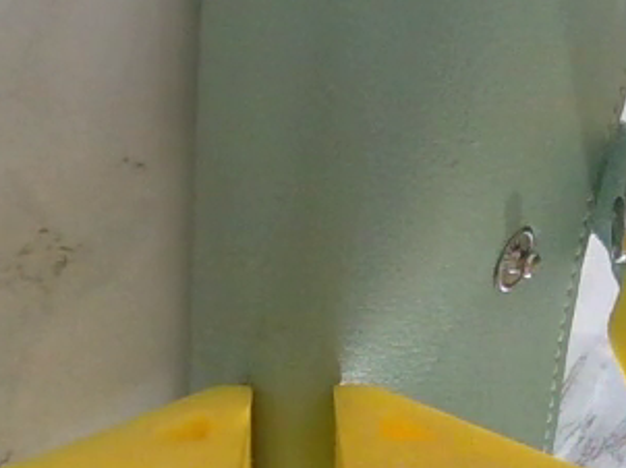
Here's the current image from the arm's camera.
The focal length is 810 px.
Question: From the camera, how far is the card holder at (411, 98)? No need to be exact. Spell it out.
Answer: three inches

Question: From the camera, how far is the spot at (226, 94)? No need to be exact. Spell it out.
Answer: three inches

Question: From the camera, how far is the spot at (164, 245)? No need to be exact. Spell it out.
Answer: four inches

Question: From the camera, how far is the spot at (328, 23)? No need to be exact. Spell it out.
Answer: three inches

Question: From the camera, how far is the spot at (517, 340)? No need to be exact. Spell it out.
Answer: five inches

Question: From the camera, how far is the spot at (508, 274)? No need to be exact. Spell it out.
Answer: five inches

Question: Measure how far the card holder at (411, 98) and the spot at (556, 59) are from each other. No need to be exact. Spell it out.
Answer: one inch

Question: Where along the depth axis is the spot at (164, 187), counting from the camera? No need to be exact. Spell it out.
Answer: four inches

